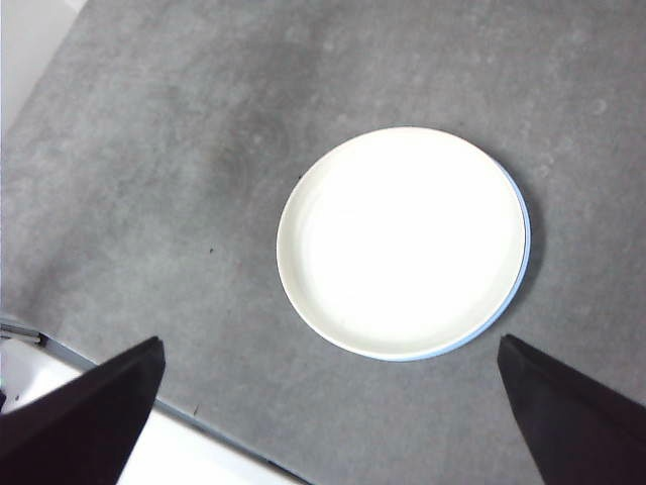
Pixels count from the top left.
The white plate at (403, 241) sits 396 mm from the camera.
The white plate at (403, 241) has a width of 216 mm.
